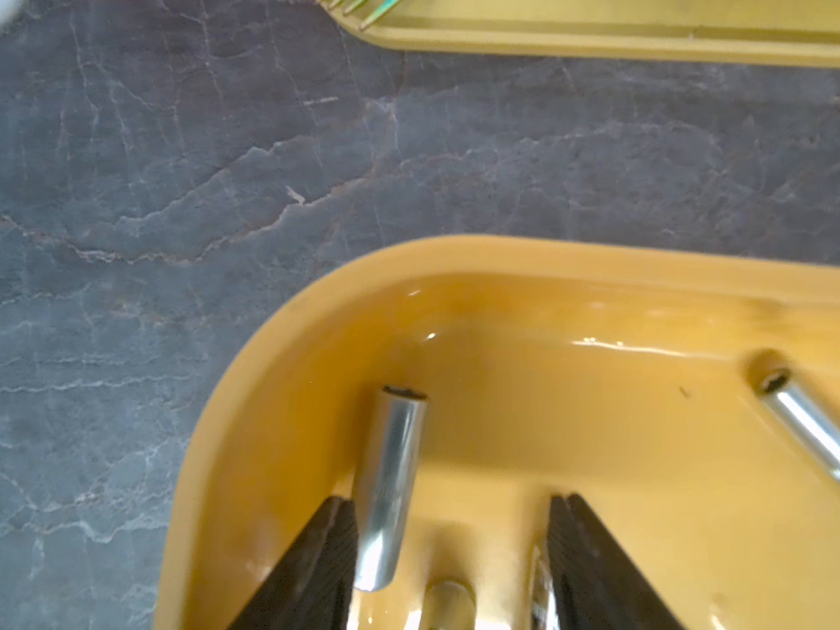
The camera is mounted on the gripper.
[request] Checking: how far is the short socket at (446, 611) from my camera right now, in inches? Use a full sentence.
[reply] The distance from the camera to the short socket at (446, 611) is 4.7 inches.
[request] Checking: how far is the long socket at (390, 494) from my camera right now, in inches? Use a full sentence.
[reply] The distance from the camera to the long socket at (390, 494) is 4.7 inches.
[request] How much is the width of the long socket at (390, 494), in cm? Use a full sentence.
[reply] The long socket at (390, 494) is approximately 1.6 centimetres in width.
